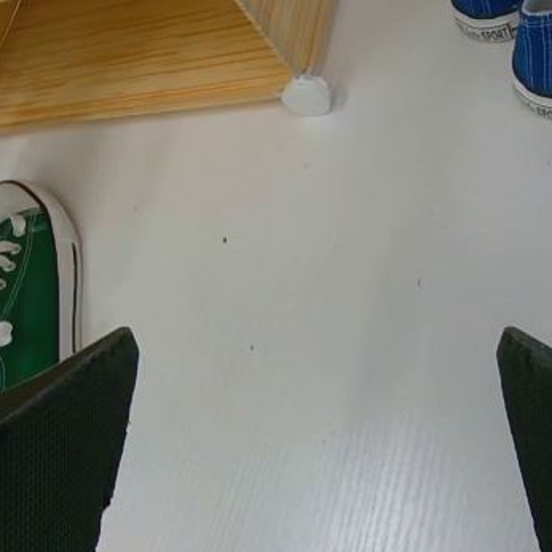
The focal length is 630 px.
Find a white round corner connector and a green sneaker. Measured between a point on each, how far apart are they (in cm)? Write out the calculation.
White round corner connector: pixel (305, 96), depth ≈ 45.6 cm
Green sneaker: pixel (15, 310), depth ≈ 45.6 cm
Difference in the image plane ≈ 26.5 cm
Depth difference = 45.6 - 45.6 = 0.0 cm
Total distance = √(difference in the image plane² + depth difference²) = √(26.5² + 0.0²) = 26.5 cm
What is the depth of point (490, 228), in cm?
37.9
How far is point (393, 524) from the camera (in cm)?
33.7
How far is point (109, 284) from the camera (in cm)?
49.4
